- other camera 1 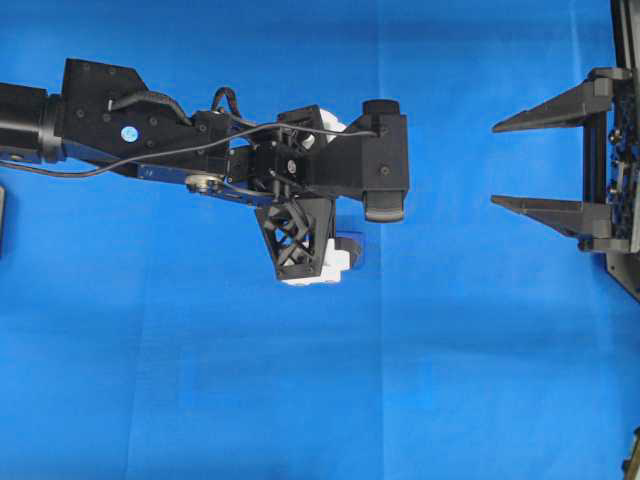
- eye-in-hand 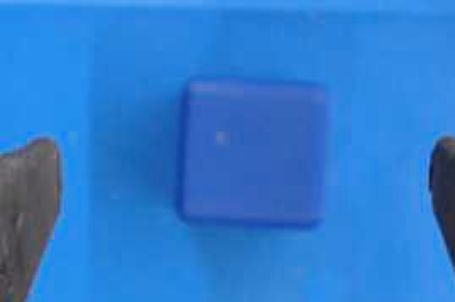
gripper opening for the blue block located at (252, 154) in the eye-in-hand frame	40 mm
